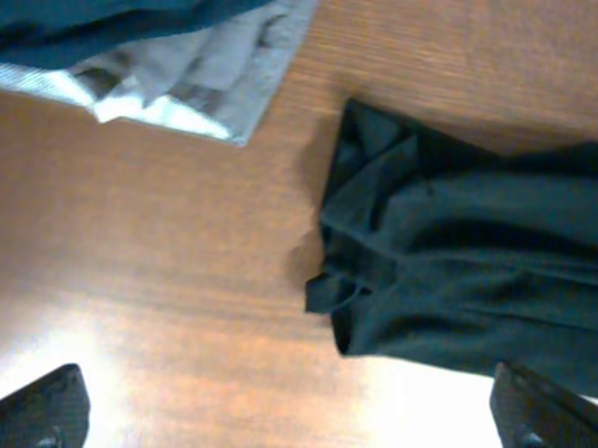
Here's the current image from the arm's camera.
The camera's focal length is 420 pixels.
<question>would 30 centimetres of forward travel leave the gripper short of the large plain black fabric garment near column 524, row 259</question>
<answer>nope</answer>
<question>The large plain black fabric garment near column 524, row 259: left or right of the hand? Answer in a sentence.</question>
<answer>In this image, the large plain black fabric garment near column 524, row 259 sits on the gripper's right.</answer>
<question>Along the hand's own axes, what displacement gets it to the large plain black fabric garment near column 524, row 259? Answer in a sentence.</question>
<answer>It's 16.6 centimetres right, 7.6 centimetres down and 19.3 centimetres forward in the gripper's frame.</answer>
